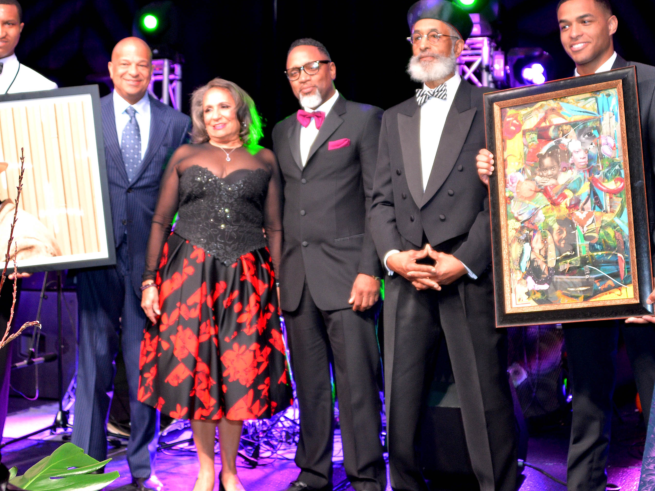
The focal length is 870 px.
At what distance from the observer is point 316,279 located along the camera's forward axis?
358 centimetres

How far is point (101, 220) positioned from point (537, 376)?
2777mm

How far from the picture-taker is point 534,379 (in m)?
4.93

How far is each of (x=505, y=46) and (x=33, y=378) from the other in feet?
13.6

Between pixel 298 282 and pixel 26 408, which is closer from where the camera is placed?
pixel 298 282

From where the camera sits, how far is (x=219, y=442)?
391 centimetres

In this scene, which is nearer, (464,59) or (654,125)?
(654,125)

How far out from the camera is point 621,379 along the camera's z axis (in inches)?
212

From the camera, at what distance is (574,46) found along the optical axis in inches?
117

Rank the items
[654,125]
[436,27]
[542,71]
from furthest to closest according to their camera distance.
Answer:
[542,71]
[436,27]
[654,125]

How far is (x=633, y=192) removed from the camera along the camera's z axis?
266 cm

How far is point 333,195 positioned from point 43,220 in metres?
1.14

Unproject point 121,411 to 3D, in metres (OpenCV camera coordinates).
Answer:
(-1.20, 0.96, 5.10)

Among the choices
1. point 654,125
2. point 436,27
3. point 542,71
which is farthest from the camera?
point 542,71

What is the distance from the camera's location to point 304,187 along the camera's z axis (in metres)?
3.62

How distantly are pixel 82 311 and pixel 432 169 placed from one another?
1.74 metres

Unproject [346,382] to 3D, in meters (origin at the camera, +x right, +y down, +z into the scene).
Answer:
(0.08, 0.56, 3.55)

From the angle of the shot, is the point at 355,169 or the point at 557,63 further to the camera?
the point at 557,63

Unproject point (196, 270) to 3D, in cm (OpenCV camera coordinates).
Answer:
(-54, 10, 360)

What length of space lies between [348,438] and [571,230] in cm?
133

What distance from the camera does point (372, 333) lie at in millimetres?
3559

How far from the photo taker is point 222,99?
3676 millimetres

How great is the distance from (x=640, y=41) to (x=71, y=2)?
4478 millimetres
